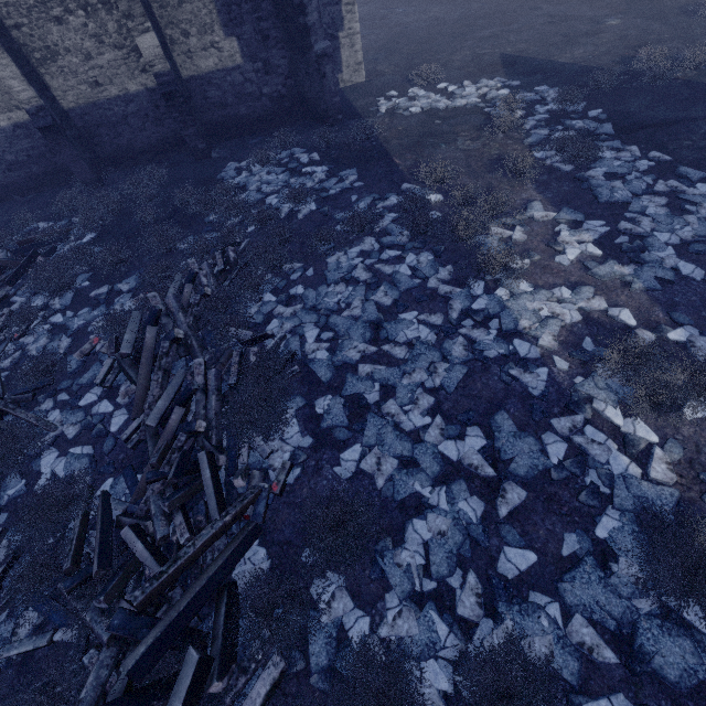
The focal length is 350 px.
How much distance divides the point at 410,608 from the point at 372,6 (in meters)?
32.8

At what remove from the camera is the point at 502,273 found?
7.26 metres

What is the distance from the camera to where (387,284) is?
7.71m

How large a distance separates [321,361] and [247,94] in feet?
39.6

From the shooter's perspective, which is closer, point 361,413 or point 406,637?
point 406,637

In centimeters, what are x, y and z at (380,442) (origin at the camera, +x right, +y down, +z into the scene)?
(43, 143, 560)

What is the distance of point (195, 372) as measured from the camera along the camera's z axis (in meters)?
6.59

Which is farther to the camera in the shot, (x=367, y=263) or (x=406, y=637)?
(x=367, y=263)

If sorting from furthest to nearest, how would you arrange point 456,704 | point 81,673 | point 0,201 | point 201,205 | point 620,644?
point 0,201
point 201,205
point 81,673
point 620,644
point 456,704

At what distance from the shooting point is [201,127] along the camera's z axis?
13.1 m

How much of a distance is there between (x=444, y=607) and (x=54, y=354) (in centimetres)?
906

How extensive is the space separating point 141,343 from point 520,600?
779cm

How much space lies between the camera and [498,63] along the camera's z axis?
1421cm

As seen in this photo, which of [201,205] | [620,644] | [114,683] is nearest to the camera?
[620,644]

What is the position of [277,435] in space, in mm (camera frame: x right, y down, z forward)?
(-1290, 1403, 6027)

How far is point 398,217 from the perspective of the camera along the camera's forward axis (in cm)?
912

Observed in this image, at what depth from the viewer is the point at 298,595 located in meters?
4.41

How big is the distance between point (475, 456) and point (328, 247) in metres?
5.83

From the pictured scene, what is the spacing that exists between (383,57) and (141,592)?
21.7 m

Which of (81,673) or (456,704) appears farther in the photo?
(81,673)

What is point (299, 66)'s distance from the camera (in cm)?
1241

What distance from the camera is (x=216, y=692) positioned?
404 cm

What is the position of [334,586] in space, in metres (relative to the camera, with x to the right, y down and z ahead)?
(-0.24, 3.04, 4.59)
